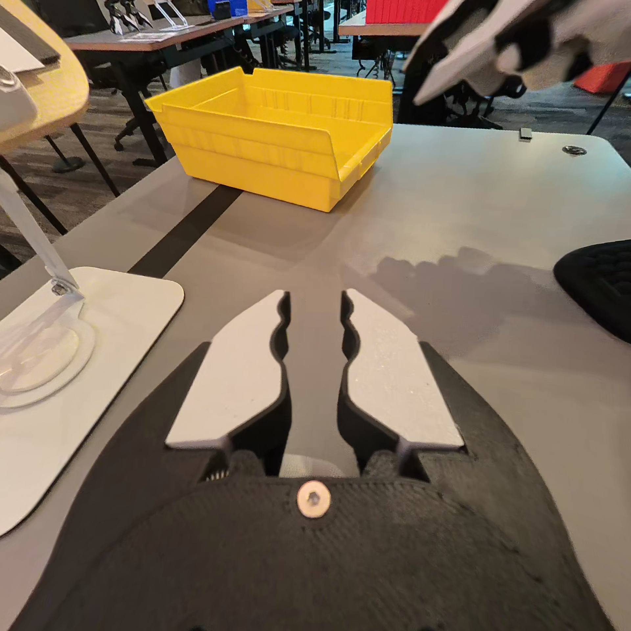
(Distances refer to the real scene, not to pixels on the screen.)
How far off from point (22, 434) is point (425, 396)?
287 mm

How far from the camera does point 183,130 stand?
36.4cm

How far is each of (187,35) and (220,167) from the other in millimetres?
2150

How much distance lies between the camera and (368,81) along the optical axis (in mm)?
396

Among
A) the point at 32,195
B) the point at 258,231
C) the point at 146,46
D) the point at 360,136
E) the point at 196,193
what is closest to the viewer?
the point at 258,231

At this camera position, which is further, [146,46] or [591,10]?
[146,46]

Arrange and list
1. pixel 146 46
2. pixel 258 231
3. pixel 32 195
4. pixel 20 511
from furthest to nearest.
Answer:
pixel 146 46 → pixel 32 195 → pixel 258 231 → pixel 20 511

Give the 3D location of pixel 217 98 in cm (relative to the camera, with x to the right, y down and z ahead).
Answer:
(-16.4, -36.3, 44.2)

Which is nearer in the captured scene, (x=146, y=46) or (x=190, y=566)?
(x=190, y=566)

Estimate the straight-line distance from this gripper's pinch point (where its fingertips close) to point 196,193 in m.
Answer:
0.38

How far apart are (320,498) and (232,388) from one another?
0.04 meters

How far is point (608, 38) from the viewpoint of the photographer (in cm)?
20.8

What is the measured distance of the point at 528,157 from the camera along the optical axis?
1.474 ft

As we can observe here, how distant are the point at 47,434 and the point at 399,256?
356 millimetres

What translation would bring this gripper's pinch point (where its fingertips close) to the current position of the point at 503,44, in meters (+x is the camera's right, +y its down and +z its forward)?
(0.146, -0.200, 0.063)

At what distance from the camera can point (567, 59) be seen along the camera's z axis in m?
0.23

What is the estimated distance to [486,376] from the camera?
0.715ft

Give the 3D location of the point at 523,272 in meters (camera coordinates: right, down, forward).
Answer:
(0.226, -0.047, 0.288)

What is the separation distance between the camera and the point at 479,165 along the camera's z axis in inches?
17.18

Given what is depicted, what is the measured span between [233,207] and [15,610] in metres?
0.40

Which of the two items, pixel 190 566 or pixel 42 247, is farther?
pixel 42 247

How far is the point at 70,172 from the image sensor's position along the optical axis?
2.19 meters

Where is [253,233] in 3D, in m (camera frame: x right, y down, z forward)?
(-0.081, -0.107, 0.346)

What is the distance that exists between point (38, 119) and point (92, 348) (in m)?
0.17

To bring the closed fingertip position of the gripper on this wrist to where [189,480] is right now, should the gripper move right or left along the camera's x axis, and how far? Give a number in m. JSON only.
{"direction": "left", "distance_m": 0.027}

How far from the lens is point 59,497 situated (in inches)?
6.94

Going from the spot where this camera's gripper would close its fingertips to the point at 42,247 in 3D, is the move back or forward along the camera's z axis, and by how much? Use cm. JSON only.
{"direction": "forward", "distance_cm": 8.2}
